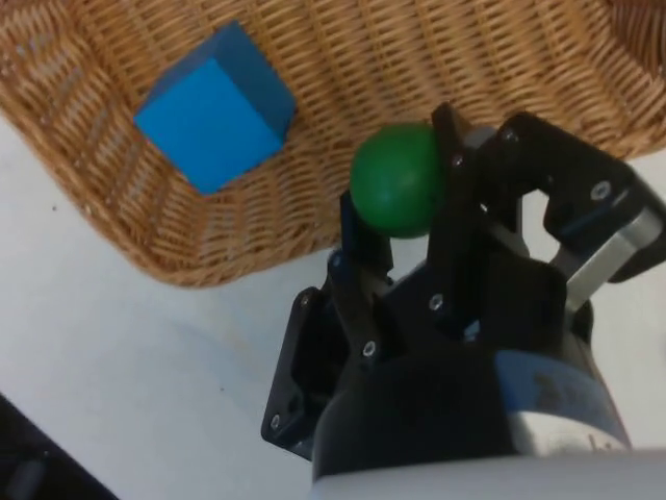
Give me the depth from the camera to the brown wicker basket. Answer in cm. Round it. about 32 centimetres
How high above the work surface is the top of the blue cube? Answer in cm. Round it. about 7 centimetres
